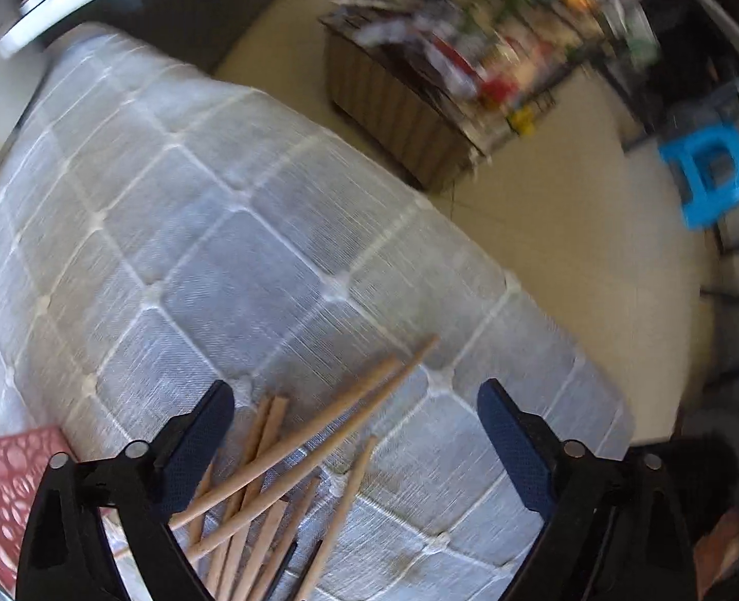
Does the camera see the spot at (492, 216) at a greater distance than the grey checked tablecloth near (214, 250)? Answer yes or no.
yes
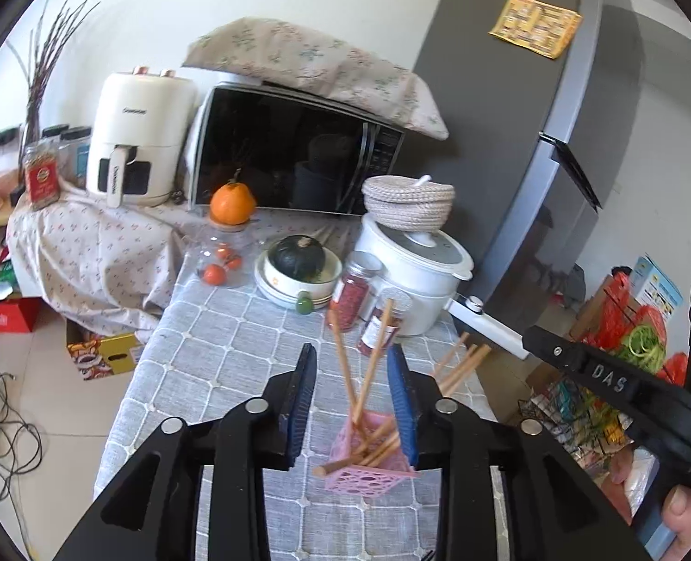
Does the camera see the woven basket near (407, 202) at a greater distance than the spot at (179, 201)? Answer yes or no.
no
